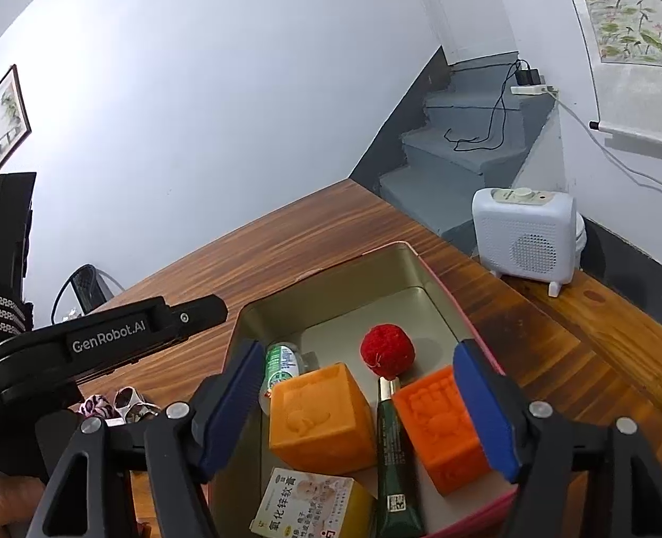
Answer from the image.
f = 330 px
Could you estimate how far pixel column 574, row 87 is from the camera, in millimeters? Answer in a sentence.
By my estimate, pixel column 574, row 87 is 763 mm from the camera.

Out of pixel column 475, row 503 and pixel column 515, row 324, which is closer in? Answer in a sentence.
Depth-wise, of pixel column 475, row 503 and pixel column 515, row 324, the nearer is pixel column 475, row 503.

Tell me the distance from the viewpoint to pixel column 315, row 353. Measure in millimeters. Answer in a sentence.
The camera is separated from pixel column 315, row 353 by 303 mm.

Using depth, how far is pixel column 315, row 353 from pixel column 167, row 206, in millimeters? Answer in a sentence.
Measured in 3D, the distance from pixel column 315, row 353 to pixel column 167, row 206 is 1875 mm.

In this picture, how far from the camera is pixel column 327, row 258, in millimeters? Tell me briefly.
Pixel column 327, row 258 is at a depth of 466 mm.

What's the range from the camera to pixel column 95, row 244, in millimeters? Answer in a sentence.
The range from the camera to pixel column 95, row 244 is 1834 mm.

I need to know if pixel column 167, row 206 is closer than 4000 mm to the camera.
Yes

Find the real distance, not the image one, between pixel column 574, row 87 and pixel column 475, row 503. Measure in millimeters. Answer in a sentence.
The segment joining pixel column 574, row 87 and pixel column 475, row 503 has a length of 1246 mm.

